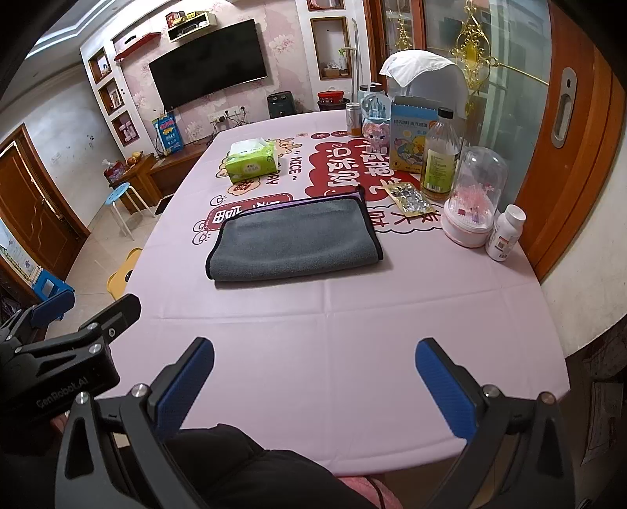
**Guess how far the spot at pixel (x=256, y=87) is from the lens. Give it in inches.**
Depth: 67.8 inches.

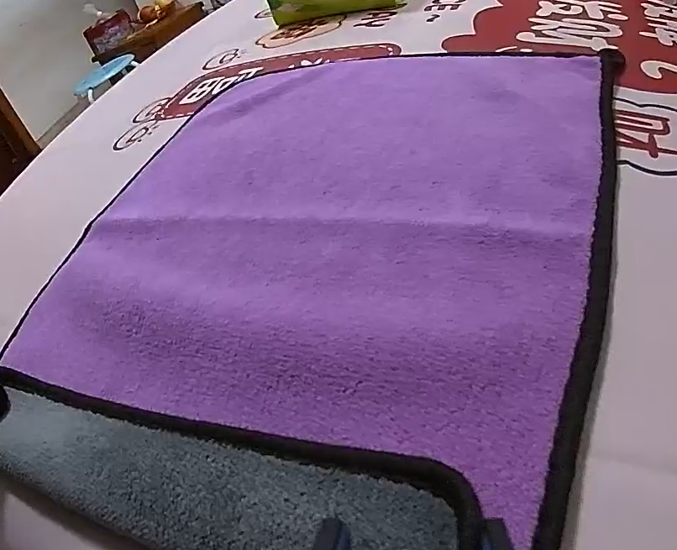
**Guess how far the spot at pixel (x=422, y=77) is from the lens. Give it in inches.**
Depth: 12.4 inches.

